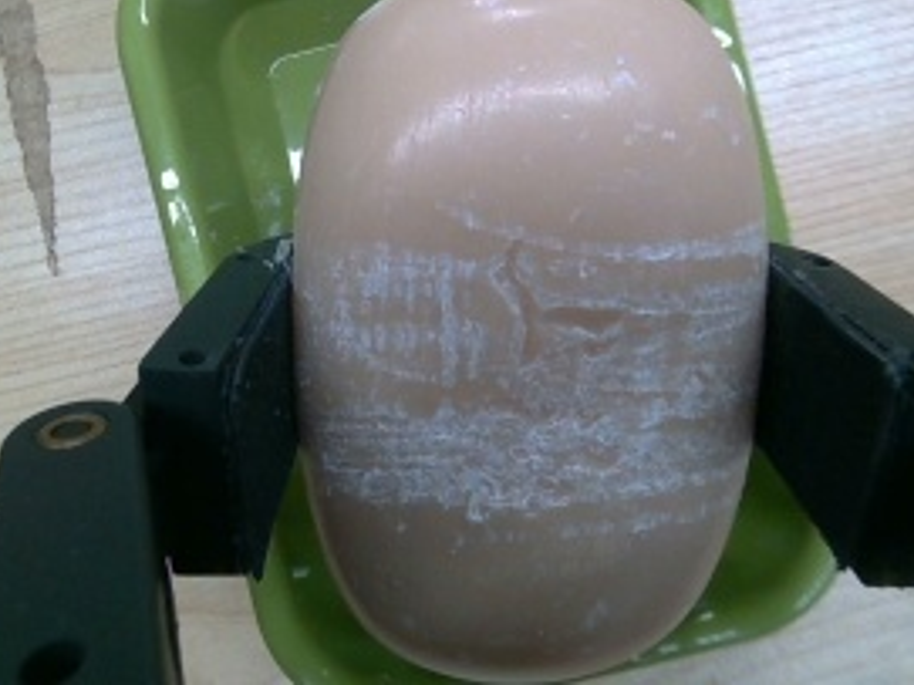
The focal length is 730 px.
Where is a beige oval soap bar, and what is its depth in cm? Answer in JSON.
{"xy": [531, 237], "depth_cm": 6.8}
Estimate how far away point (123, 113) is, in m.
0.15
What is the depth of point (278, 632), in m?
0.11
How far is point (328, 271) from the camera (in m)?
0.07
